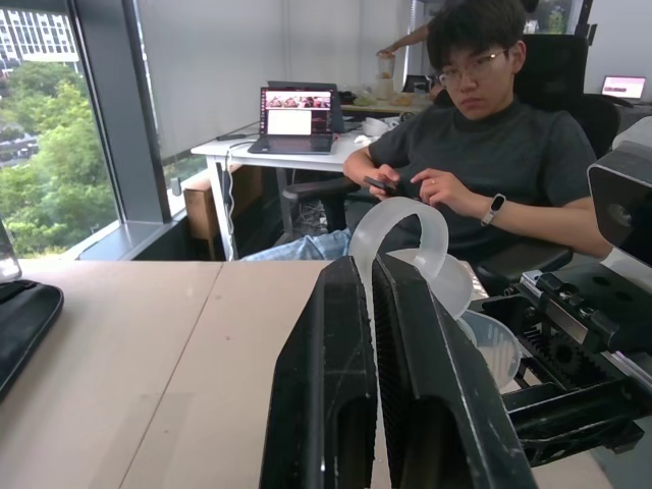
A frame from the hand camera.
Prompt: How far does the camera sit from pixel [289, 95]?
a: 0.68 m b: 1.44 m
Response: b: 1.44 m

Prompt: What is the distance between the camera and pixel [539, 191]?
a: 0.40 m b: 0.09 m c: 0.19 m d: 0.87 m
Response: d: 0.87 m

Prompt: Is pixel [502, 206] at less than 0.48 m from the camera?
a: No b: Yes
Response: a: No

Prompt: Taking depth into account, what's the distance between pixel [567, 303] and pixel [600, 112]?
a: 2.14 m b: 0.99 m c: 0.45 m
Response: b: 0.99 m

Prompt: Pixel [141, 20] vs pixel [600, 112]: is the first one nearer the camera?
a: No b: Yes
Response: a: No

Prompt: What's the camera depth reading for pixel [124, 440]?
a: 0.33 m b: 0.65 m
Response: a: 0.33 m

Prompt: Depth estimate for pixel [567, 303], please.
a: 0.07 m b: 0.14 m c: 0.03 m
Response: b: 0.14 m

